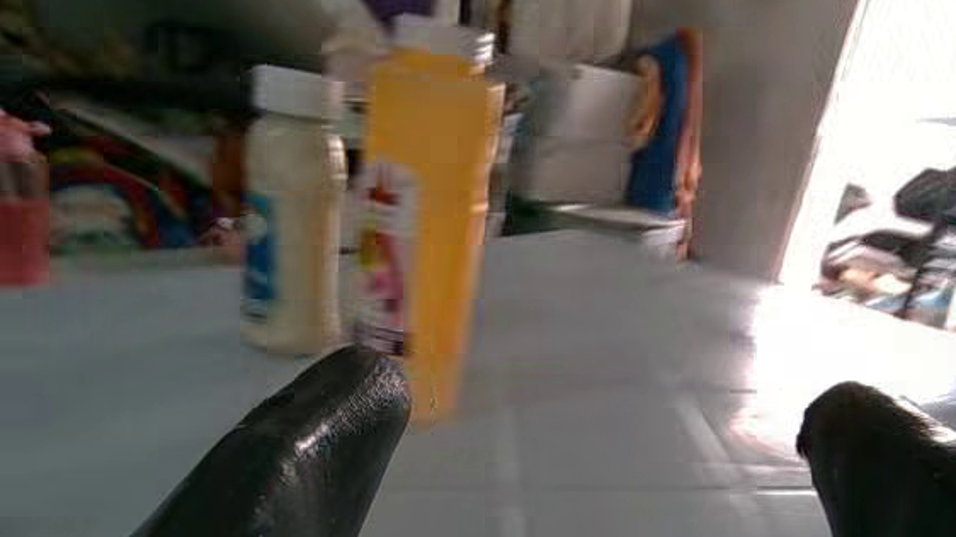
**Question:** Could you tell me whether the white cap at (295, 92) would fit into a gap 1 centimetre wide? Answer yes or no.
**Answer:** no

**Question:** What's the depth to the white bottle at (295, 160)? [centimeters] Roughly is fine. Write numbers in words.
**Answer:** thirty-four centimetres

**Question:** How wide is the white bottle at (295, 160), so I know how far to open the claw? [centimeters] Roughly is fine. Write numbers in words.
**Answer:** five centimetres

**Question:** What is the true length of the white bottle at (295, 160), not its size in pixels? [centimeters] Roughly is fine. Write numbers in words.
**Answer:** fourteen centimetres

